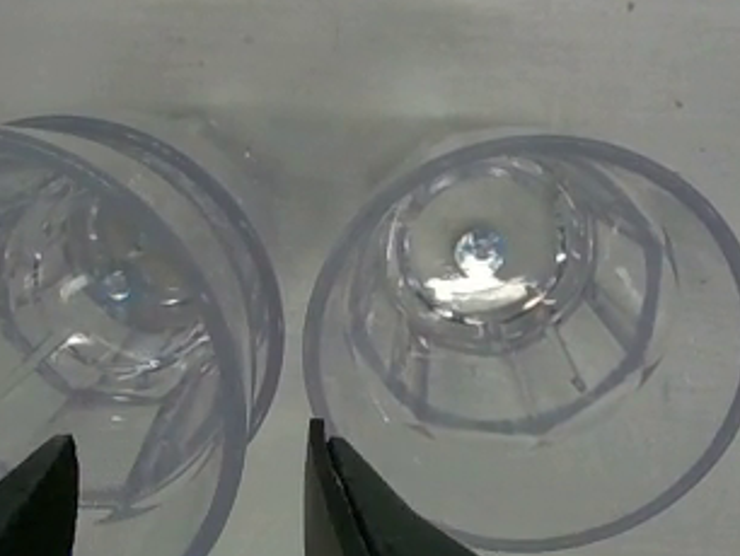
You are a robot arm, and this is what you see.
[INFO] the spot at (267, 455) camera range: 11.3 inches
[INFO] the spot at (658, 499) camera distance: 11.3 inches
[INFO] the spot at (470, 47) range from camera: 9.9 inches
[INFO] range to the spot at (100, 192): 10.3 inches
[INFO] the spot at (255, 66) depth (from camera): 10.0 inches
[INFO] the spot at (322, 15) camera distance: 9.9 inches
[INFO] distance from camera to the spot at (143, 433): 11.2 inches
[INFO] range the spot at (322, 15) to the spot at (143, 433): 5.3 inches
